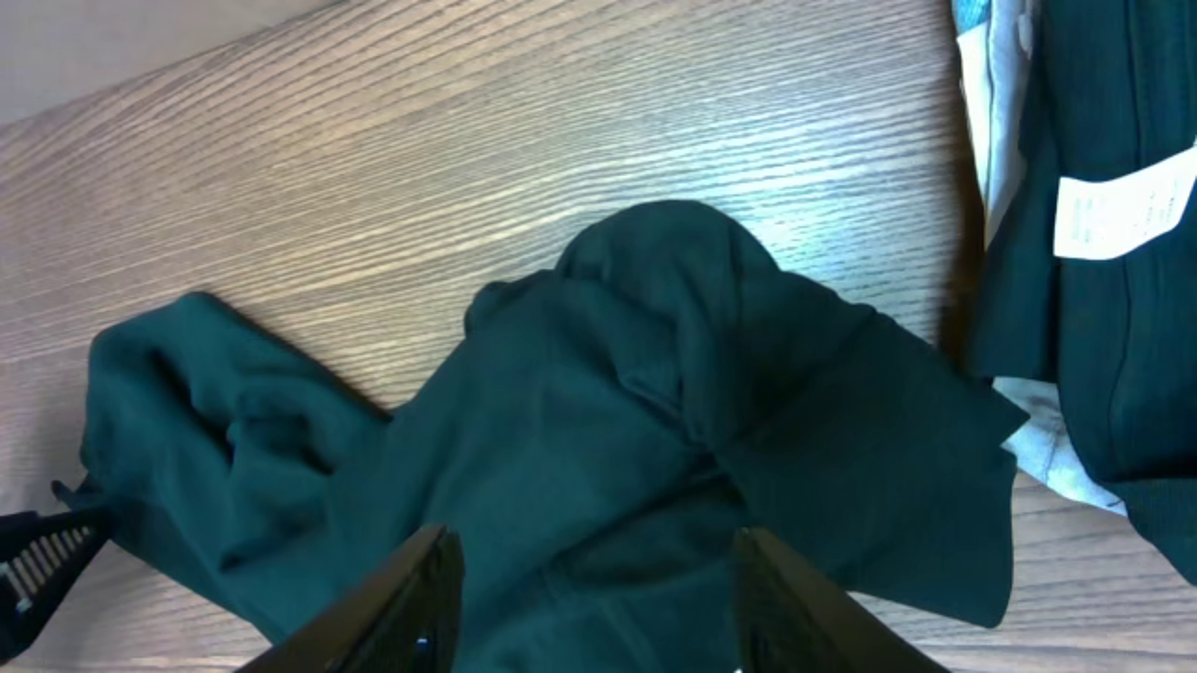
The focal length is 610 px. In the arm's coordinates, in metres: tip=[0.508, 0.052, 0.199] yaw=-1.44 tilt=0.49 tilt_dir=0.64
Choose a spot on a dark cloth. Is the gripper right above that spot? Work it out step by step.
Dark cloth: at (666, 402)
Spot straight below the gripper: (694, 413)
Gap right in the image ≈ -0.014 m
Gap up in the image ≈ 0.003 m
Image right, in the arm's axes = (cos(yaw), sin(yaw)) = (cos(-1.44), sin(-1.44)) = (0.130, -0.991)
Image up, in the arm's axes = (-sin(yaw), cos(yaw)) = (0.991, 0.130)
Move = gap right × image right + gap up × image up = -0.014 × (0.130, -0.991) + 0.003 × (0.991, 0.130) = (0.001, 0.014) m
Target = tip + move = (0.508, 0.052) + (0.001, 0.014) = (0.509, 0.066) m
Length of the move = √(0.001² + 0.014²) = 0.014 m
Lined up (within 0.02 m)? 0.014 < 0.02, so yes
